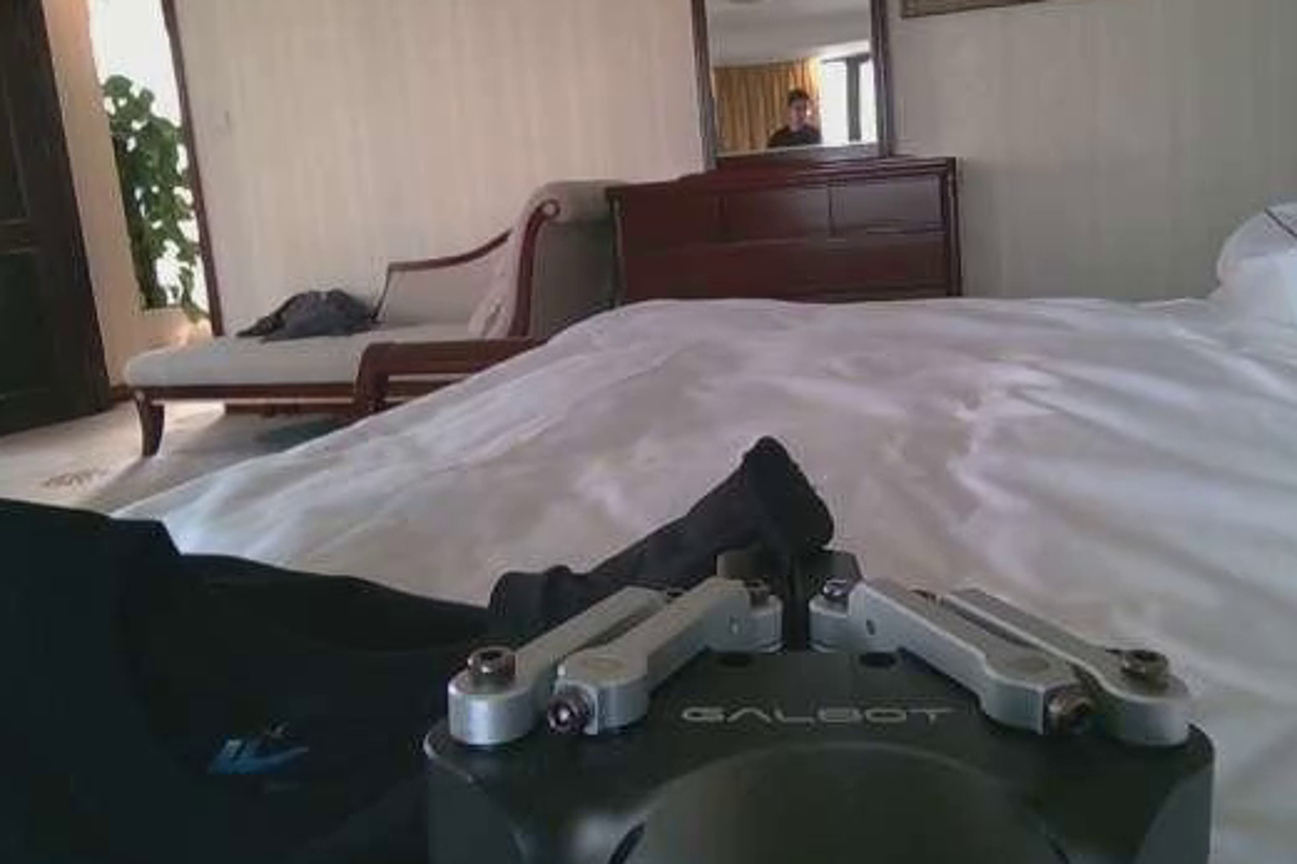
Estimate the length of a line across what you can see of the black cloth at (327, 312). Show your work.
Actual size ≈ 44.1 cm
Edges: (258, 319), (372, 309)
Size in the image = √((372 − 258)² + (319 − 309)²) = 114 px
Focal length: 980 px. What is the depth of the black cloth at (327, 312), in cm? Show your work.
Distance from the camera = focal length × actual size ÷ size in the image = 980 × 44.1 ÷ 114 = 379.1 cm
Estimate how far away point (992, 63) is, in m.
3.387
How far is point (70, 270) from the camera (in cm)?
455.5
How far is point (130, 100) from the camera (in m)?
4.473
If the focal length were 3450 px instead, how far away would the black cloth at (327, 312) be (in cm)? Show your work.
Distance from the camera = focal length × actual size ÷ size in the image = 3450 × 44.1 ÷ 114 = 1334.6 cm
